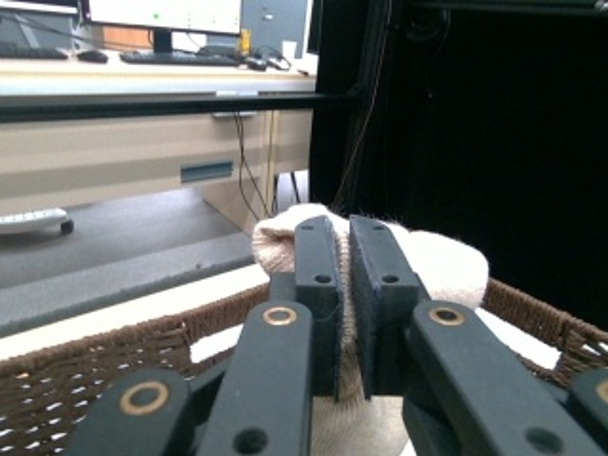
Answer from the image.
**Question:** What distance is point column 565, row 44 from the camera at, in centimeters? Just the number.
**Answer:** 106.4

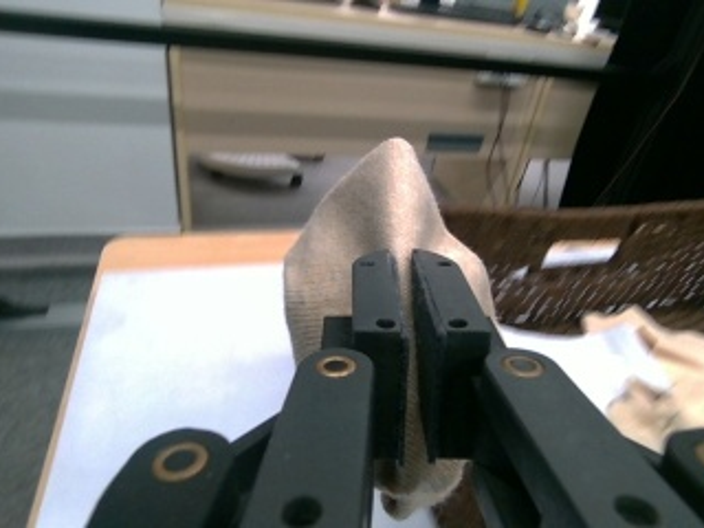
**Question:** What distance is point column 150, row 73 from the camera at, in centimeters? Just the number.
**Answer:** 126.3

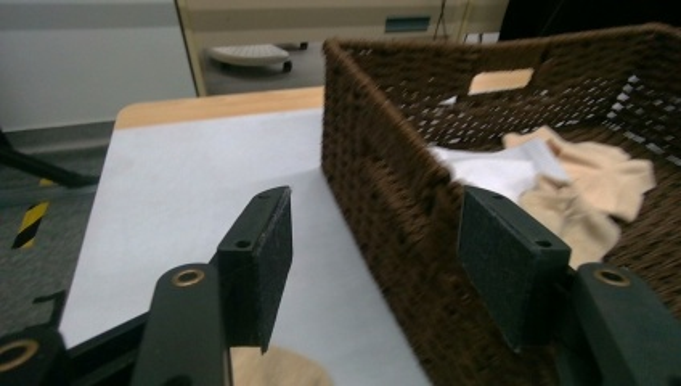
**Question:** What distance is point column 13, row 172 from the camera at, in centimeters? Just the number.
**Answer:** 122.1

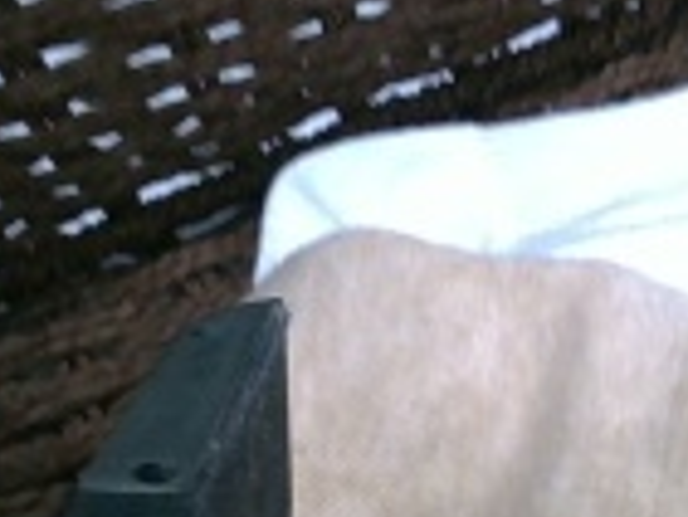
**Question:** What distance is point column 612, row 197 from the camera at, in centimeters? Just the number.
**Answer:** 19.3

